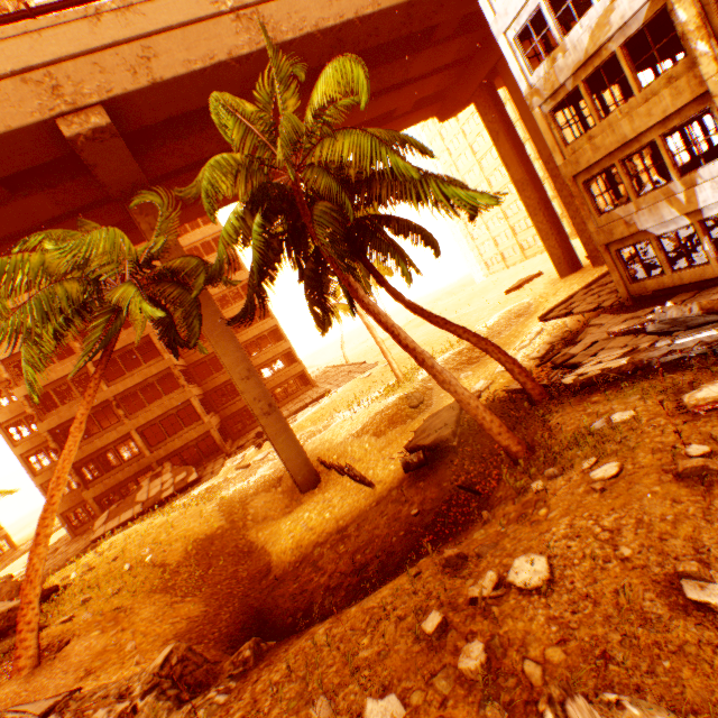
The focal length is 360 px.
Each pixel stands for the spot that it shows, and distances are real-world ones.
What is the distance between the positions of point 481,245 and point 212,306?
209ft

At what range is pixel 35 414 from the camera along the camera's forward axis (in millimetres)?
26453

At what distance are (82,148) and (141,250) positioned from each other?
7.44 m

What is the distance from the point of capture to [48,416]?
26828 millimetres

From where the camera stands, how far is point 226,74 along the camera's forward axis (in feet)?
48.6

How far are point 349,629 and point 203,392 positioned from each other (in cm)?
3183

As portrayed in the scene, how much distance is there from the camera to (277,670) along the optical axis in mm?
5402

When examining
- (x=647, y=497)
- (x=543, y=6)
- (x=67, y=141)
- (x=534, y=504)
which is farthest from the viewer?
(x=67, y=141)

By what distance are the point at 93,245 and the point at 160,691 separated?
8.56 meters

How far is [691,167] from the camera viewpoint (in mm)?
16062

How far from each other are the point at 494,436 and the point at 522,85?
14.2 m

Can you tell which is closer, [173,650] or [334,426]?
[173,650]

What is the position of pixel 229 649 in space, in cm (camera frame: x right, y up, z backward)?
(-310, -693, -858)

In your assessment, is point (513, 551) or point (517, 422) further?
point (517, 422)

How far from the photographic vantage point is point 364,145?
8.92 m

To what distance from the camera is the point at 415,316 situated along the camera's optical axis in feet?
228

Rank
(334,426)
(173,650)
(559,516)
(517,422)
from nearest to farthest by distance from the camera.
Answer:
(559,516), (173,650), (517,422), (334,426)

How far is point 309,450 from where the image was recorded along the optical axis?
21.5 m

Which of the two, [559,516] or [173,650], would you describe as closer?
[559,516]

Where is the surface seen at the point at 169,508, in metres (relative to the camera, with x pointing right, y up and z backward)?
(-11.63, -9.21, -22.08)

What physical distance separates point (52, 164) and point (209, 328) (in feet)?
30.8

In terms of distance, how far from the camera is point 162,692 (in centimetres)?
632

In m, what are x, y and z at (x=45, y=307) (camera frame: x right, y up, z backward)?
(-6.89, 1.12, -7.89)
